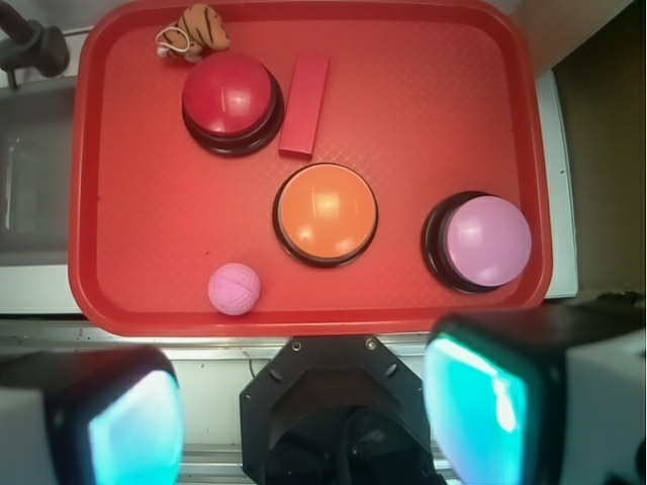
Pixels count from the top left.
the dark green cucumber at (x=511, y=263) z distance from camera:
not in the image
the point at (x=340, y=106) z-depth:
29.1 cm
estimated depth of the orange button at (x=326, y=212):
25.2 cm
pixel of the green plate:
green plate not found
